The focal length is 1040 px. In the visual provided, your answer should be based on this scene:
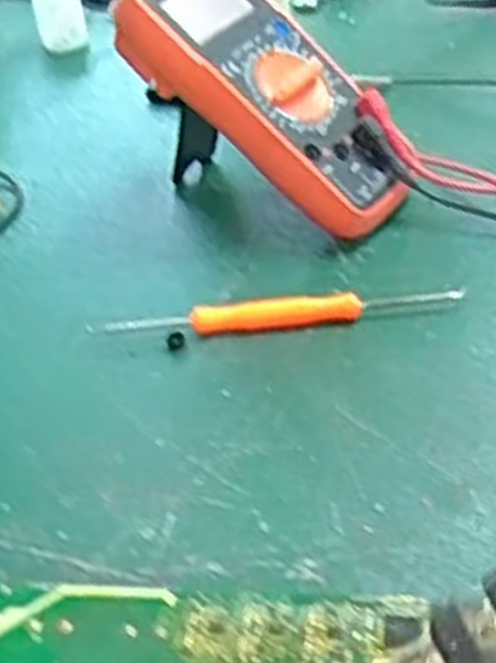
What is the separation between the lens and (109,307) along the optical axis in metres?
0.521

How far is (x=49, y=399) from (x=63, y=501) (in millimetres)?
67

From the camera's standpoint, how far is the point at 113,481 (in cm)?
42.3

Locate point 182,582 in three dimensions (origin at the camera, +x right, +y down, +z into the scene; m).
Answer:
(-0.024, 0.092, 0.379)

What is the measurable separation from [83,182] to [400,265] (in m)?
0.212

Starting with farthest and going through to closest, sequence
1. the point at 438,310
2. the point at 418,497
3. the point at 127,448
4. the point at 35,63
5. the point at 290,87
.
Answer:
the point at 35,63, the point at 290,87, the point at 438,310, the point at 127,448, the point at 418,497

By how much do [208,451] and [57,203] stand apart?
0.788 ft

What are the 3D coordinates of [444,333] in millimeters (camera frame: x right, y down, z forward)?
(91, 1, 477)

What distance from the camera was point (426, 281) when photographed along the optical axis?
510 millimetres

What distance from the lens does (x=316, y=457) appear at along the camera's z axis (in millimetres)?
420

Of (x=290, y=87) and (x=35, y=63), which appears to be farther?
(x=35, y=63)

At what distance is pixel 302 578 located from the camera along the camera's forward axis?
14.68 inches

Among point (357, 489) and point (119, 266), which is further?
point (119, 266)

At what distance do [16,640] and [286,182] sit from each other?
0.291 meters

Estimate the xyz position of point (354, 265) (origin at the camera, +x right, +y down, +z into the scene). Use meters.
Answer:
(0.054, -0.034, 0.529)

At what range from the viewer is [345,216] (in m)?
0.538

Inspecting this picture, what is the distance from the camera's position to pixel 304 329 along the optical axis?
19.35 inches

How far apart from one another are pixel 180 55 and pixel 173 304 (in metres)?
0.125

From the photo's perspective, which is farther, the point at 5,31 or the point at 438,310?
the point at 5,31

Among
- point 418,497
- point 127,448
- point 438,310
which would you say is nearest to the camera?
point 418,497

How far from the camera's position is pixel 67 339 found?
0.505 m

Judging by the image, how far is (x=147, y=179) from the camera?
0.632m

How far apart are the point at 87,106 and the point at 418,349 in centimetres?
35.0
